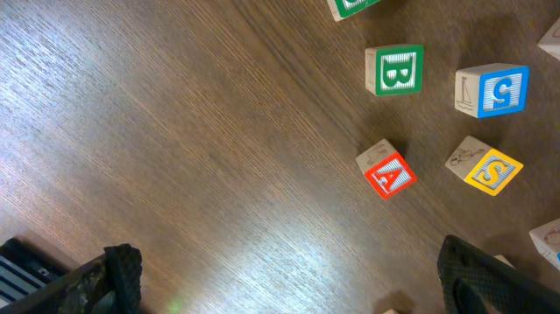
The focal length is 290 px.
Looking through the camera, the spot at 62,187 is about 271 millimetres away.
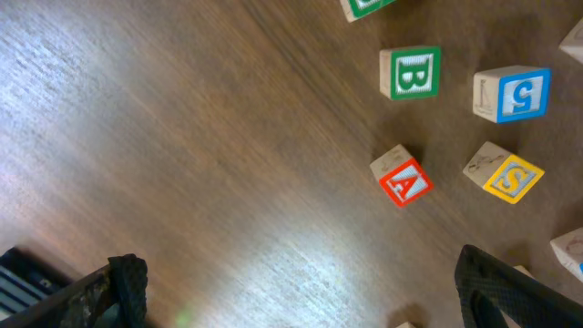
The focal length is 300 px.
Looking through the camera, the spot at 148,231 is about 281 millimetres away.
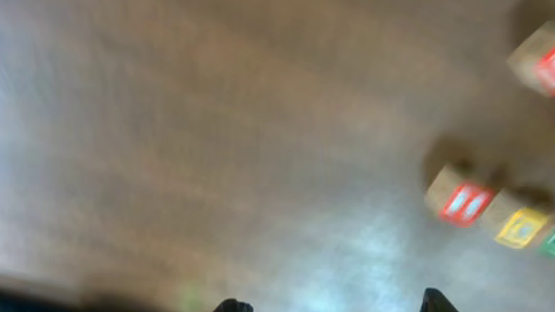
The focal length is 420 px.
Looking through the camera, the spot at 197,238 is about 341 millimetres away.
